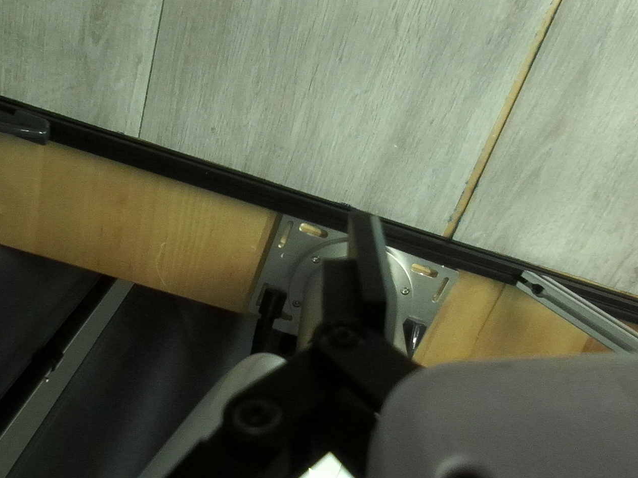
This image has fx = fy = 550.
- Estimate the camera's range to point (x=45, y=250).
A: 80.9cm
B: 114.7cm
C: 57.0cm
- C
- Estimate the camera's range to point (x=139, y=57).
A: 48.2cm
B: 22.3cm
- A
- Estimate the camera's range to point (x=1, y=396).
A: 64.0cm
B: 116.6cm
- A
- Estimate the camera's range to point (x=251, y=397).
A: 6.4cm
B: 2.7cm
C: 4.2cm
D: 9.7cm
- D
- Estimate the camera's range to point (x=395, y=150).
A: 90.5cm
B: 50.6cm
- B
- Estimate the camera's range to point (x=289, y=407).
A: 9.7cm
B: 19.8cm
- A
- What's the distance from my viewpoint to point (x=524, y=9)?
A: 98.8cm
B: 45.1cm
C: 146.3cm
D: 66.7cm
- B
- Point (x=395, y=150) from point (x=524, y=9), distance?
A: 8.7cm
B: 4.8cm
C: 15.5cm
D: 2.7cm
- C
